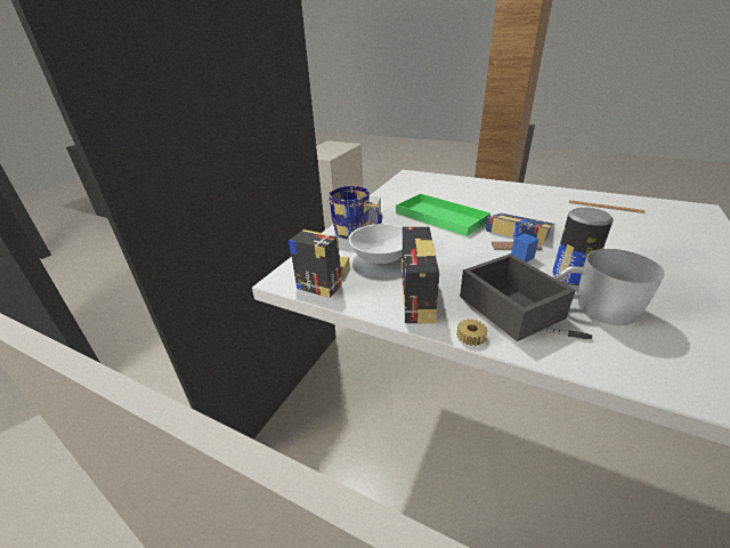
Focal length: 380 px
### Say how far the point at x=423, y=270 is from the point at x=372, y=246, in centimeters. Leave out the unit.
26.4

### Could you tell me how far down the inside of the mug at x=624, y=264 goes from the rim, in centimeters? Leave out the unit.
8.0

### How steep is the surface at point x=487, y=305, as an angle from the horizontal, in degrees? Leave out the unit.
90

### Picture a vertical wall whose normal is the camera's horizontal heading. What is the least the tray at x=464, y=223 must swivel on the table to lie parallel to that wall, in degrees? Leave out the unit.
44

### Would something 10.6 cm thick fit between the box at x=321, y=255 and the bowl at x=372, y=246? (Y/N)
N

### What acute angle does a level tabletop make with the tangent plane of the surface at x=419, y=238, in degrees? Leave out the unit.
0

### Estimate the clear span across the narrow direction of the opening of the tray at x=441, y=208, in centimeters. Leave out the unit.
9.7

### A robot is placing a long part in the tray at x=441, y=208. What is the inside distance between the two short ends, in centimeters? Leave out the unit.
19.9

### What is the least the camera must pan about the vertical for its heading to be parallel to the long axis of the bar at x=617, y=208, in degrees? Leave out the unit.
60

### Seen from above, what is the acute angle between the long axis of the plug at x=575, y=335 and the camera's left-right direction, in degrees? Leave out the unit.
17

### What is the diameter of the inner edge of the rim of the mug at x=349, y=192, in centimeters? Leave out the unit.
8.3

